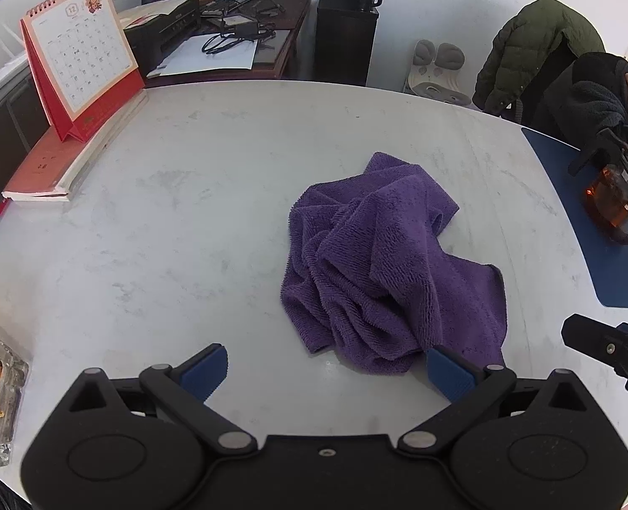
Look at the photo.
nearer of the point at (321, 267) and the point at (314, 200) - the point at (321, 267)
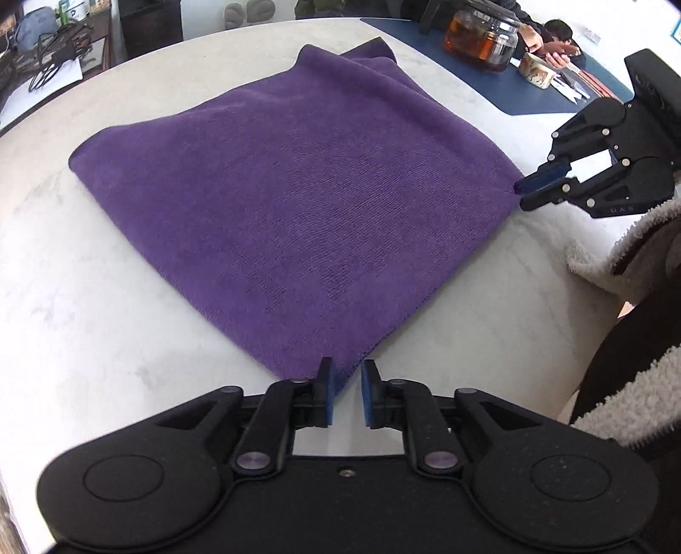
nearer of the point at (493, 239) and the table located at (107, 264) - the table located at (107, 264)
